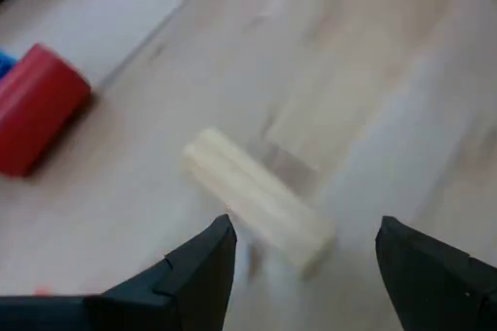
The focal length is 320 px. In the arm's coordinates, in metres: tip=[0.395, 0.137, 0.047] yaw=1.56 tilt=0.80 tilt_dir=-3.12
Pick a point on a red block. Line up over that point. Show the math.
Red block: pixel (21, 109)
Where the gripper would land: (301, 250)
Gap right in the image ≈ -0.120 m
Gap up in the image ≈ 0.057 m
Image right, in the arm's axes = (cos(yaw), sin(yaw)) = (cos(1.56), sin(1.56)) = (0.011, 1.000)
Image up, in the arm's axes = (-sin(yaw), cos(yaw)) = (-1.000, 0.011)
Move = gap right × image right + gap up × image up = -0.120 × (0.011, 1.000) + 0.057 × (-1.000, 0.011) = (-0.058, -0.119) m
New position = tip + move = (0.395, 0.137) + (-0.058, -0.119) = (0.337, 0.018) m
Distance to move = √((-0.058)² + (-0.119)²) = 0.132 m
Lined up to begin with (within 0.02 m)? 0.132 ≥ 0.02, so no
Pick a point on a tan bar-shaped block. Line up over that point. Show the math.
Tan bar-shaped block: pixel (257, 200)
Where the gripper would land: (301, 250)
Gap right in the image ≈ -0.018 m
Gap up in the image ≈ 0.022 m
Image right, in the arm's axes = (cos(yaw), sin(yaw)) = (cos(1.56), sin(1.56)) = (0.011, 1.000)
Image up, in the arm's axes = (-sin(yaw), cos(yaw)) = (-1.000, 0.011)
Move = gap right × image right + gap up × image up = -0.018 × (0.011, 1.000) + 0.022 × (-1.000, 0.011) = (-0.022, -0.018) m
New position = tip + move = (0.395, 0.137) + (-0.022, -0.018) = (0.373, 0.119) m
Distance to move = √((-0.022)² + (-0.018)²) = 0.028 m
Lined up to begin with (within 0.02 m)? 0.028 ≥ 0.02, so no
